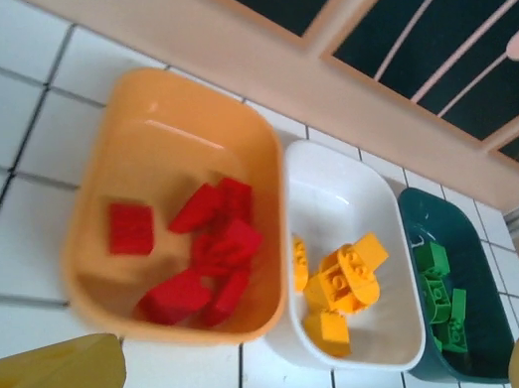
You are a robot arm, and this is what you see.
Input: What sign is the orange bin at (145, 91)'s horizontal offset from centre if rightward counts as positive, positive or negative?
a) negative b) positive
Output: a) negative
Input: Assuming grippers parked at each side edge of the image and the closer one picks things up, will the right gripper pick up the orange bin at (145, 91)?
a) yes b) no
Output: b) no
